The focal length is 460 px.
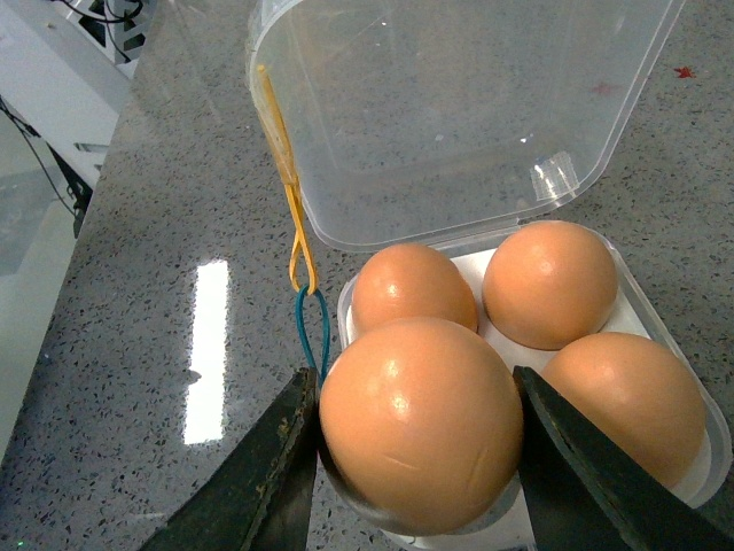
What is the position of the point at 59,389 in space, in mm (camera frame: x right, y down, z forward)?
(-145, 51, 213)

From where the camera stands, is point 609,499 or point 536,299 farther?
point 536,299

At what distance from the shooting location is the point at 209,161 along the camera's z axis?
0.301m

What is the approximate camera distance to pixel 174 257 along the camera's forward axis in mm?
252

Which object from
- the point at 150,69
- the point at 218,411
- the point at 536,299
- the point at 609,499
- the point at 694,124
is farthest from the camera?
the point at 150,69

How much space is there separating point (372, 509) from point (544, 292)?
0.279 ft

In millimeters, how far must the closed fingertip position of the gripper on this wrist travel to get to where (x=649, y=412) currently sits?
60

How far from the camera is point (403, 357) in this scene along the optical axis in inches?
3.27

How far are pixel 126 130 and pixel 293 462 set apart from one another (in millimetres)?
348

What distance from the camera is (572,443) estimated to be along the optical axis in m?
0.074

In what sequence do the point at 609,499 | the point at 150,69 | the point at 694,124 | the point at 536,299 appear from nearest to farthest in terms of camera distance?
the point at 609,499 → the point at 536,299 → the point at 694,124 → the point at 150,69

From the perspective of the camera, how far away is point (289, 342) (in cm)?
20.6

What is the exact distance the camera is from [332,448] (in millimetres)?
85

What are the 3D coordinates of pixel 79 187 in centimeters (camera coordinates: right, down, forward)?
(-86.6, -28.1, 135.9)

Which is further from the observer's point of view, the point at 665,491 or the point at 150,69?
the point at 150,69

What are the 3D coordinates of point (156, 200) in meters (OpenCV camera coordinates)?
(-0.133, -0.051, 0.286)

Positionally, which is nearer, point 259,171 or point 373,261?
point 373,261

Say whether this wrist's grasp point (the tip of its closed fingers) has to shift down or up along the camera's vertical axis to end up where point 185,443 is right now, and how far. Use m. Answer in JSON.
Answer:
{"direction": "down", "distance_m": 0.044}

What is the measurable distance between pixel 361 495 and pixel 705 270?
185 millimetres

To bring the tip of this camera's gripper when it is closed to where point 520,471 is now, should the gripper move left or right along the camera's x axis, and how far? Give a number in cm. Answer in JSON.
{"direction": "right", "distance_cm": 2.1}

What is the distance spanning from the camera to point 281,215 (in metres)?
0.256

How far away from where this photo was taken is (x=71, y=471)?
0.614ft

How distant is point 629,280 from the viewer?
149 mm

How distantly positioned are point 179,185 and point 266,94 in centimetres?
20.7

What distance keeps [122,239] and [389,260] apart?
0.198 meters

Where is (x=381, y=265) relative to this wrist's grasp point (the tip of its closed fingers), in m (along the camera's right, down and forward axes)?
(-0.004, -0.027, 0.044)

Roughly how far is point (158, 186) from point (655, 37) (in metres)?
0.276
